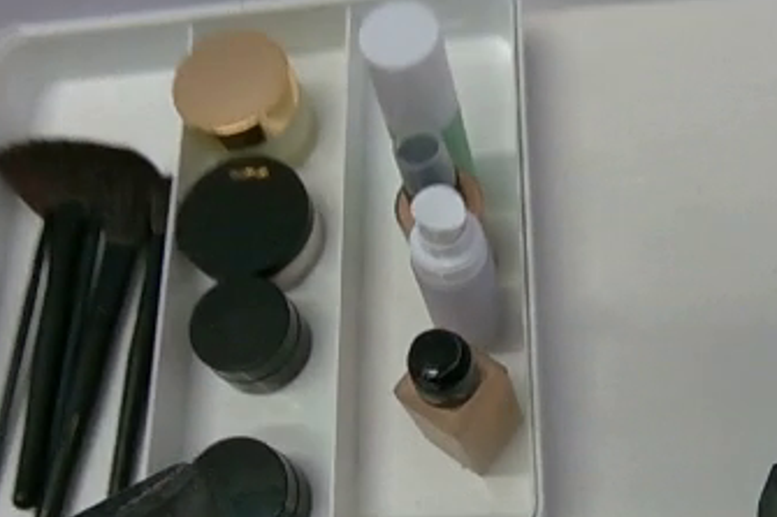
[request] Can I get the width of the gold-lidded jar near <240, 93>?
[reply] 6.7 cm
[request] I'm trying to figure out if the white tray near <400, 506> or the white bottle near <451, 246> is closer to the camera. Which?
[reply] The white bottle
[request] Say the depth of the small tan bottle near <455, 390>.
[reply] 31.0 cm
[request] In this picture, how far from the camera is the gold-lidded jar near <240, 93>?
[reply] 41.6 cm
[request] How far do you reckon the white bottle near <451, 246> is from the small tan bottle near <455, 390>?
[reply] 5.1 cm
